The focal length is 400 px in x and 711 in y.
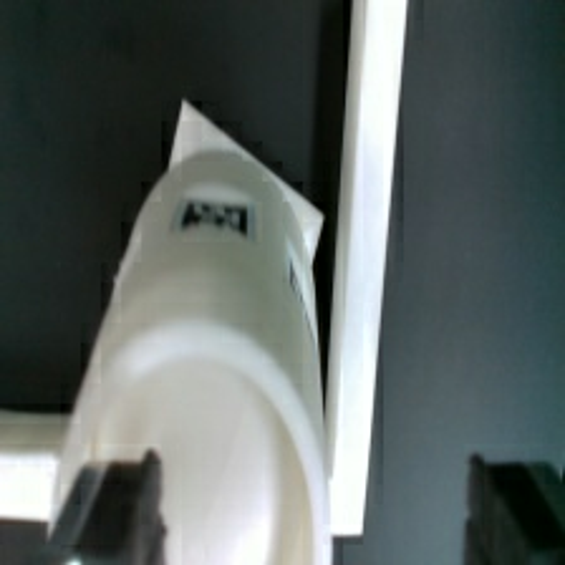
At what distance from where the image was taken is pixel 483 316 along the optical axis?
25.5 cm

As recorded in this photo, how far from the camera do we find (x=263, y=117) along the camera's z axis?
0.227 m

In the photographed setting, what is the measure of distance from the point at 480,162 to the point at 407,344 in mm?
76

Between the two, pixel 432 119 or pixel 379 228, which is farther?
pixel 432 119

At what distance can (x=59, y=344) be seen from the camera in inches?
9.15

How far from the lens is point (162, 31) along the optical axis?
0.217m

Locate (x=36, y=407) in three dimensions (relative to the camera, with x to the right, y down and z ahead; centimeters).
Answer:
(-14.7, 4.3, 23.6)

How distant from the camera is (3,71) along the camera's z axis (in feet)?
0.696

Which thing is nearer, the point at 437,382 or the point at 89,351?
the point at 89,351

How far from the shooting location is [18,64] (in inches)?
8.36

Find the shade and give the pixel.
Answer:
(215, 354)

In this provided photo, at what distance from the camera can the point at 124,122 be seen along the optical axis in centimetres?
22.1

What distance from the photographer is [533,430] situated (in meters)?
0.269

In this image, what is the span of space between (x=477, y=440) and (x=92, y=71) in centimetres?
26.8

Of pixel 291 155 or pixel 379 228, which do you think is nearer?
pixel 379 228

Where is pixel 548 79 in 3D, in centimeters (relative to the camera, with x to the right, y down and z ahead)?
(15.8, -6.7, 24.1)

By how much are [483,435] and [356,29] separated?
0.563 feet

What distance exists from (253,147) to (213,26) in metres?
0.042
